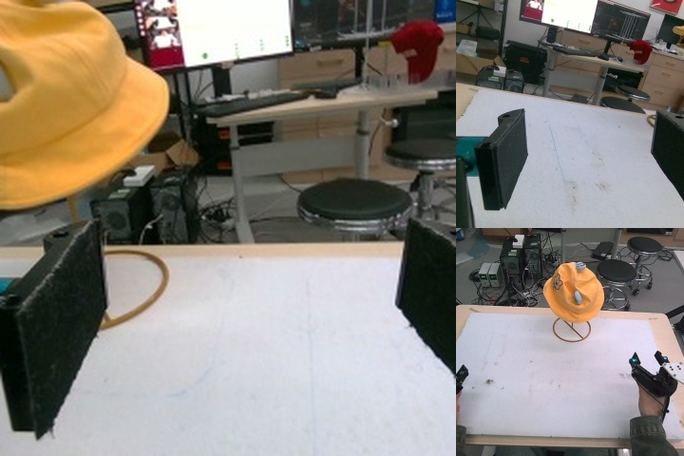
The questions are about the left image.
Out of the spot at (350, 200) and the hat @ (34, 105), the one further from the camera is the spot at (350, 200).
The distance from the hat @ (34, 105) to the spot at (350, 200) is 105.1 cm.
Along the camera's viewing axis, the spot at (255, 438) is 24.5 cm out.
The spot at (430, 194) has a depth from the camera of 162.5 cm.
